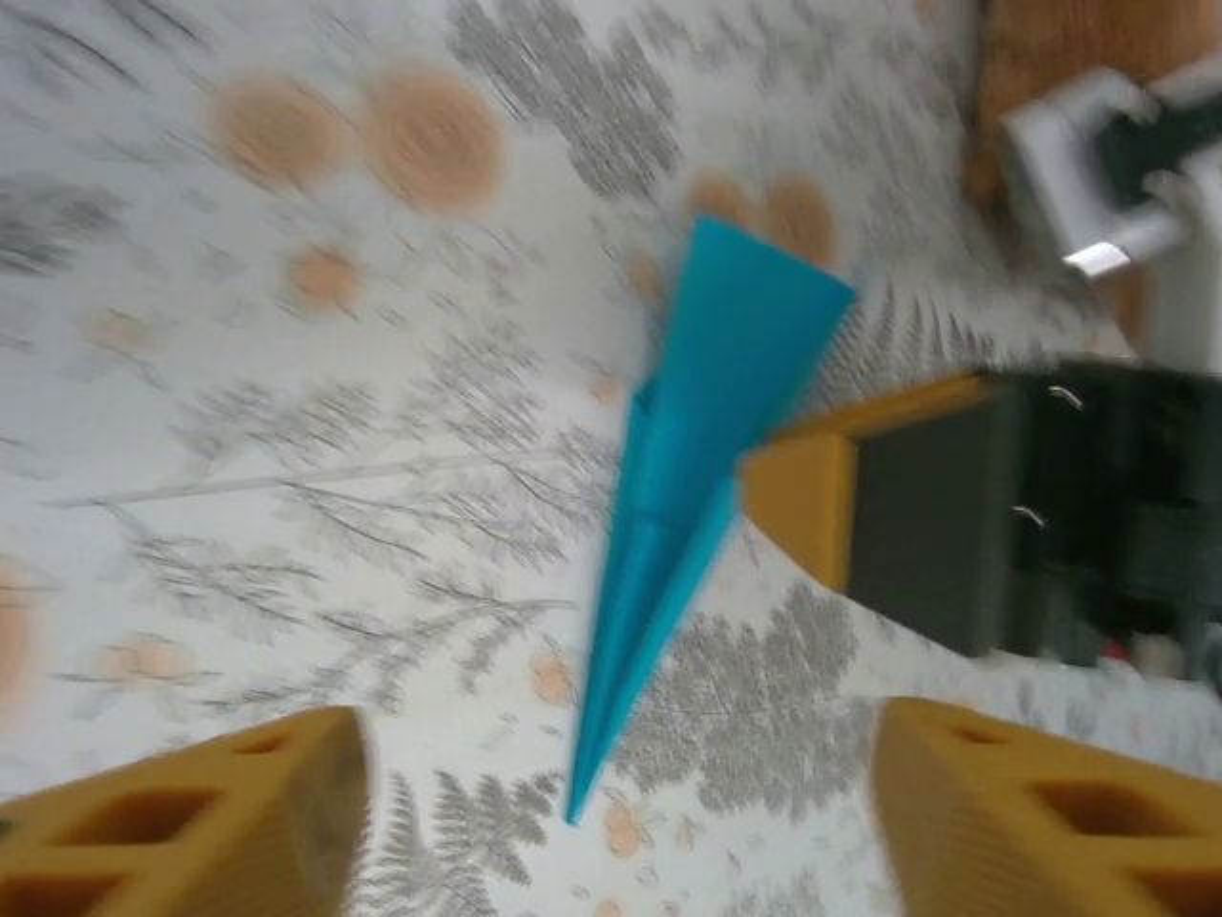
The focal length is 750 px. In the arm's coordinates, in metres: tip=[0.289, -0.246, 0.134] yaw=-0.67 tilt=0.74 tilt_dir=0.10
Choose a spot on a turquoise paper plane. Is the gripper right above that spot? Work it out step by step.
Turquoise paper plane: at (757, 316)
Where the gripper would land: (360, 613)
Offset right in the image ≈ 0.129 m
Offset up in the image ≈ 0.091 m
Image right, in the arm's axes = (cos(yaw), sin(yaw)) = (cos(-0.67), sin(-0.67)) = (0.784, -0.621)
Image up, in the arm's axes = (-sin(yaw), cos(yaw)) = (0.621, 0.784)
Move = offset right · image right + offset up · image up = 0.129 · (0.784, -0.621) + 0.091 · (0.621, 0.784) = (0.158, -0.009) m
Target = tip + move = (0.289, -0.246) + (0.158, -0.009) = (0.447, -0.255) m
Distance to move = √(0.158² + (-0.009)²) = 0.158 m
Lined up (within 0.02 m)? 0.158 ≥ 0.02, so no
